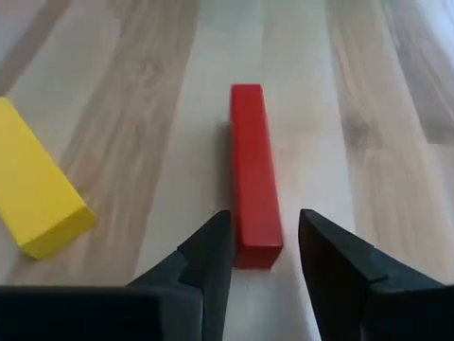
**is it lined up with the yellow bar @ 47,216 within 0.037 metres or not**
No.

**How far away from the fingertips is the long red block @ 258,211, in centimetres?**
0.7 centimetres.

